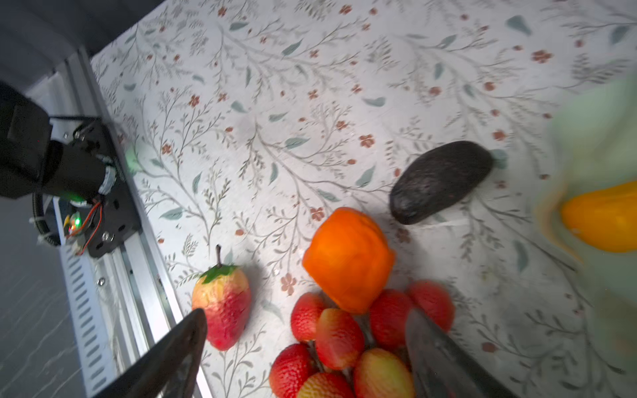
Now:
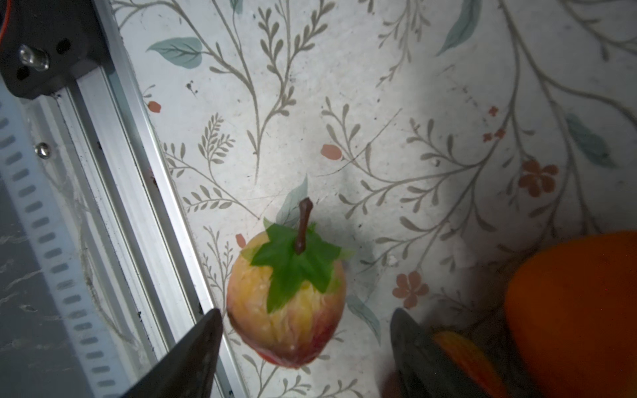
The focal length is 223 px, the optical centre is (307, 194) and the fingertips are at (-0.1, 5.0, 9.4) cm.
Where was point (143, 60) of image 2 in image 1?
[157, 222]
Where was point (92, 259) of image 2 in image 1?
[119, 342]
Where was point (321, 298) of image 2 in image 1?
[227, 280]
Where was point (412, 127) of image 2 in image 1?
[267, 212]
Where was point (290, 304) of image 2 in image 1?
[212, 284]
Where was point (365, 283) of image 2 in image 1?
[268, 289]
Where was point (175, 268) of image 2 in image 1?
[167, 322]
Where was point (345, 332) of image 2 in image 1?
[265, 325]
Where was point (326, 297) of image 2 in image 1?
[230, 279]
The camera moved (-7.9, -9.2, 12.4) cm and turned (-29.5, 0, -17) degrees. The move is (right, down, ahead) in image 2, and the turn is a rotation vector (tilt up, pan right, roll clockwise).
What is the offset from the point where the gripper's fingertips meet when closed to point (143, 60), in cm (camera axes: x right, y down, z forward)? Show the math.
Same point in image 1: (157, 222)
Lens distortion: small
Without the rotation = (157, 222) rotated by (29.5, 0, 17) degrees = (154, 50)
Parallax in x = 154 − 143 = 11 px
Pixels from centre = 154 − 307 = -153 px
Depth = (focal length × move right − pixels from centre × move ahead) / parallax = (223 × (-7.9) − (-153) × 12.4) / 11 = (-1761.7 − (-1897.2)) / 11 = 135.5 / 11 = 12.3 cm
Right of the camera ≈ -9.0 cm
Down from the camera ≈ -7.0 cm
From the fingertips = (right, down, depth) − fingertips = (-9.0, -7.0, 12.3) − (-0.1, 5.0, 9.4) = (-8.9, -12.0, 2.9) cm
Would closing now pinch that exact spot? no
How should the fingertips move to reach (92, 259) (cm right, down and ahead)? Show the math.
Same point in image 1: (119, 342)
Lens distortion: small, but non-square pixels can throw off triangulation
Estimated depth ≈ 15.2 cm
Right of the camera ≈ -14.7 cm
Down from the camera ≈ 4.2 cm
From the fingertips = (right, down, depth) − fingertips = (-14.7, 4.2, 15.2) − (-0.1, 5.0, 9.4) = (-14.6, -0.8, 5.8) cm
Would closing now pinch that exact spot? no
